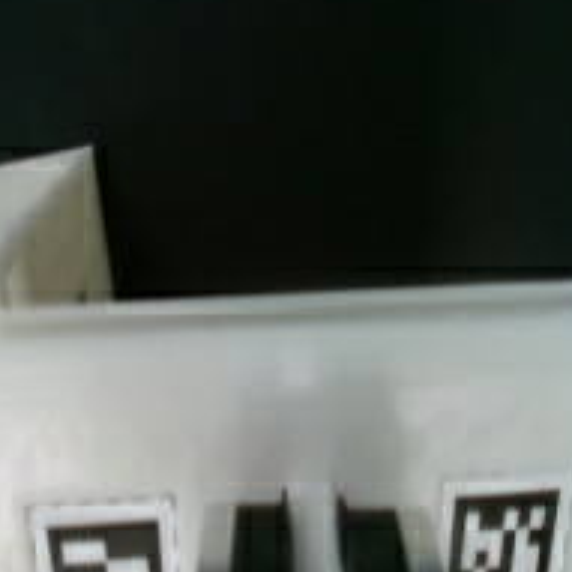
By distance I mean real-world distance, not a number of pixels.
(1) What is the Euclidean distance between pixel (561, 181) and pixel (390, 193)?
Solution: It comes to 5.4 centimetres.
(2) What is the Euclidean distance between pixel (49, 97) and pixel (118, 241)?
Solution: It comes to 2.9 centimetres.
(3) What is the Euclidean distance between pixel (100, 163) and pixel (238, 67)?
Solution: It comes to 4.4 centimetres.
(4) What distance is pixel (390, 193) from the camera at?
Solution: Around 14.6 centimetres.
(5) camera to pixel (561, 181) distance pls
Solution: It's roughly 14.9 centimetres from the lens.
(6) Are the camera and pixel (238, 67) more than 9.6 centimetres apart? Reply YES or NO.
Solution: YES
